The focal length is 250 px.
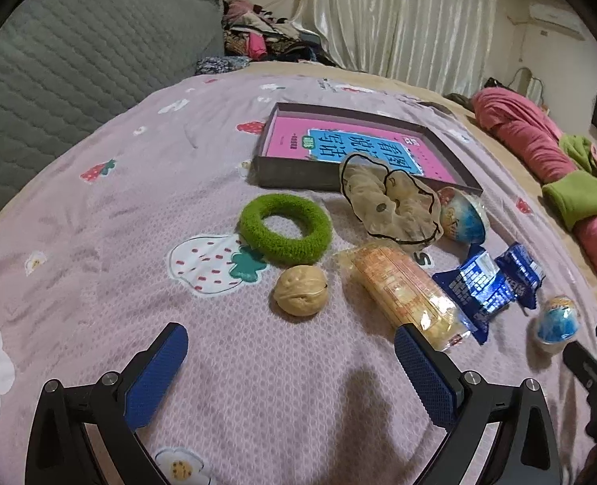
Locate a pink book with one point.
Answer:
(362, 147)

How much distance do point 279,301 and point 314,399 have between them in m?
0.064

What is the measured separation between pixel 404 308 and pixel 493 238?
20.8 cm

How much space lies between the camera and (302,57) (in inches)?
58.97

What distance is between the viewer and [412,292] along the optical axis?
144 mm

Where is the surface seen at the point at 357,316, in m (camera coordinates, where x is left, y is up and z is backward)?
(-0.039, -0.049, -0.154)

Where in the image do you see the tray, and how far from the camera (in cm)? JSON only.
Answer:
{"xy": [297, 175], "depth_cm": 26.0}

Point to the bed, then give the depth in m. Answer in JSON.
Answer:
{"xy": [97, 227], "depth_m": 0.181}

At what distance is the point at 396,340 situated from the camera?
109mm

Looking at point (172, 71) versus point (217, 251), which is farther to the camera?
point (172, 71)

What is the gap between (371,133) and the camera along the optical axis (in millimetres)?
404

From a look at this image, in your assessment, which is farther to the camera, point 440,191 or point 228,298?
point 440,191

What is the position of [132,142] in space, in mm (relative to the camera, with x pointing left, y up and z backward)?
(266, 165, -310)

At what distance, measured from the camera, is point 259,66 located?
1115mm

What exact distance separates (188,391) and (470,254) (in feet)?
0.758

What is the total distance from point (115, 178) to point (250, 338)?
0.850 feet

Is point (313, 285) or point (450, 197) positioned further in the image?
point (450, 197)

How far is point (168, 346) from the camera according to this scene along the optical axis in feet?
0.289

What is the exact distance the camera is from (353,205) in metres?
0.202

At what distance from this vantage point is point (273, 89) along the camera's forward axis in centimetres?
55.0
